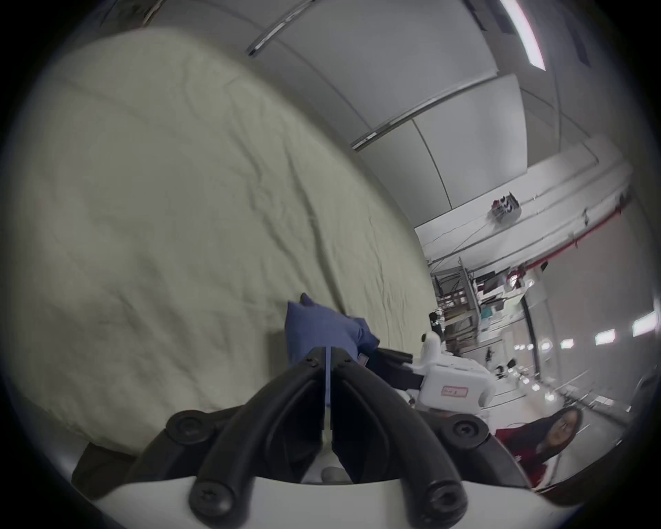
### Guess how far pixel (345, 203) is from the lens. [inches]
19.8 in

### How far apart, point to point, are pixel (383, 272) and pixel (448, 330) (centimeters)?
287.6 cm

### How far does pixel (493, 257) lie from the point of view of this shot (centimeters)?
196.3 cm

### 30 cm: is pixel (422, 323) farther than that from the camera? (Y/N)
Y

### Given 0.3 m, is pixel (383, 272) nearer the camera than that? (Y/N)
N

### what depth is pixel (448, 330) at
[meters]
2.626 m

